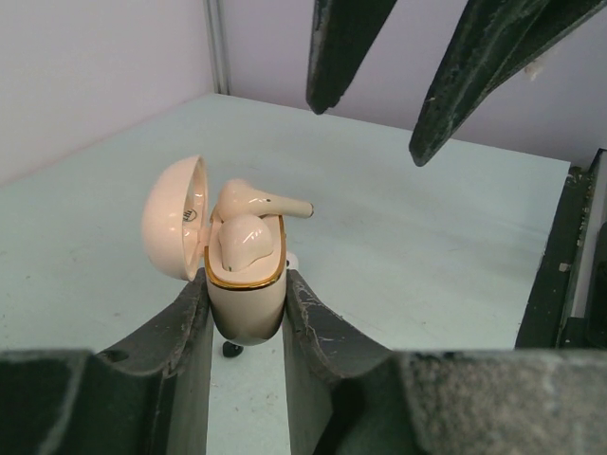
Operator: Set the gripper width for the white earbud at (x=246, y=237): how wide is it?
Robot: Approx. 0.014 m.
Operator: Please estimate how far the charging case at (x=179, y=225) lies from the white earbud at (x=246, y=237).
Robot: Approx. 0.018 m.
